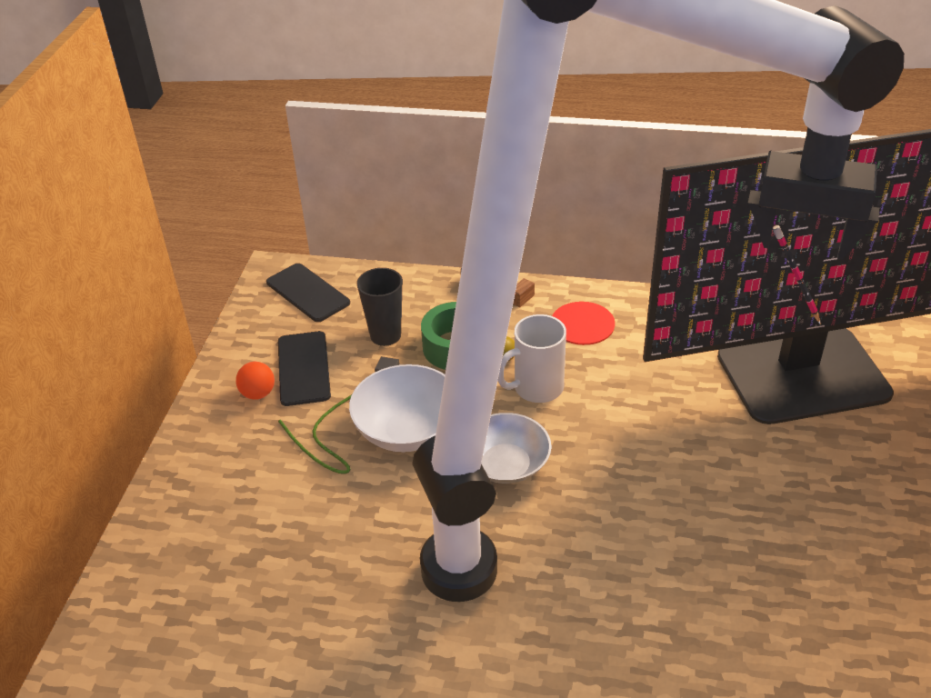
Check which of the bowl at <398, 406> and the surface at <215, 113> is farther from the camera. Reply in plain English.
Of the bowl at <398, 406> and the surface at <215, 113>, the one farther from the camera is the surface at <215, 113>.

Need depth of the block at <524, 292> from the camera. I need it in centimetres. Reply in plain English.
The block at <524, 292> sits 171 centimeters from the camera.

How far is the cup at <382, 304> from where the picture was taken? I need it in centimetres. Reply in plain English.
The cup at <382, 304> has a depth from the camera of 160 centimeters.

Work out whether the surface at <709, 319> or the surface at <330, 304> is the more distant one. Reply in plain English.
Checking the surface at <709, 319> against the surface at <330, 304>, the farther from the camera turns out to be the surface at <330, 304>.

